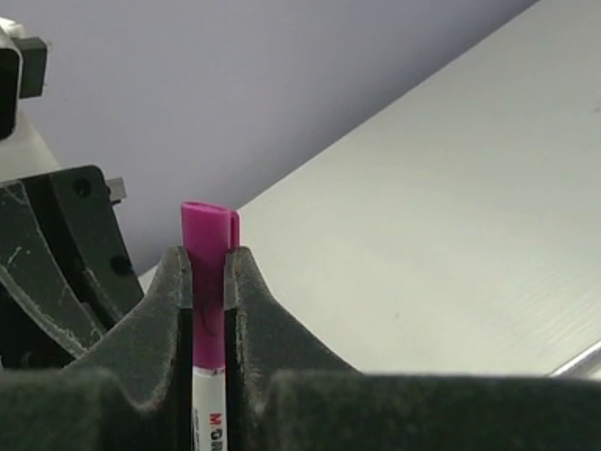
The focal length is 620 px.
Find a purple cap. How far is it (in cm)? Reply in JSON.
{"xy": [210, 226], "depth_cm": 13.8}
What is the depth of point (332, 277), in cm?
57.7
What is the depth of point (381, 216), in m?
0.61
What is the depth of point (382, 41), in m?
0.77
